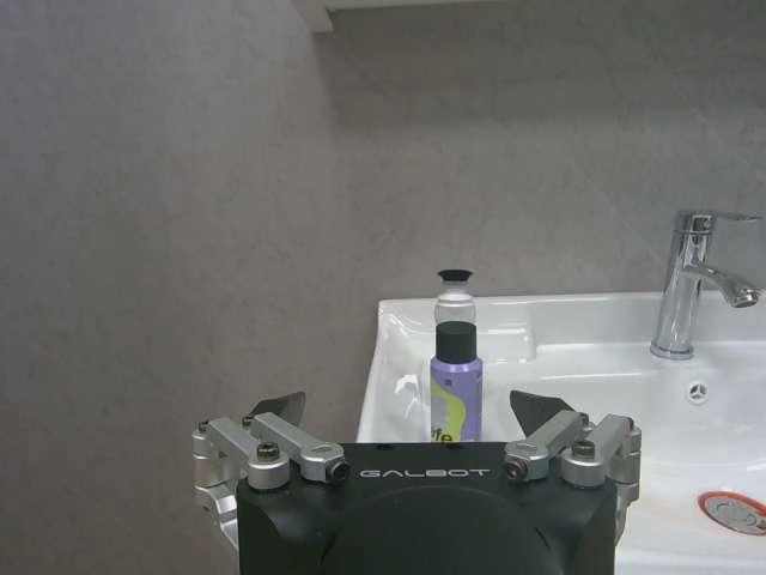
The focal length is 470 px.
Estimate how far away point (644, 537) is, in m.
0.489
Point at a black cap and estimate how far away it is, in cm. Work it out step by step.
Position in the image: (456, 336)
Endpoints: (456, 321), (456, 363)
Apparent size = 363 - 321 = 42 px
Real size ≈ 3.6 cm
Distance from the camera = focal length * real size / apparent size = 470 * 3.6 / 42 = 40.3 cm
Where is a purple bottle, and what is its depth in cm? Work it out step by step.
Position in the image: (456, 365)
Endpoints: (431, 381), (481, 382)
Apparent size = sqrt((481 - 431)^2 + (382 - 381)^2) = 50 px
Real size ≈ 4.2 cm
Distance from the camera = focal length * real size / apparent size = 470 * 4.2 / 50 = 39.5 cm
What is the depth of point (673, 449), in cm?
57.7
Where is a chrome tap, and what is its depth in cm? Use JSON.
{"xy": [695, 224], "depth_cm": 55.9}
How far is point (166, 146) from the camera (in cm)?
65.9
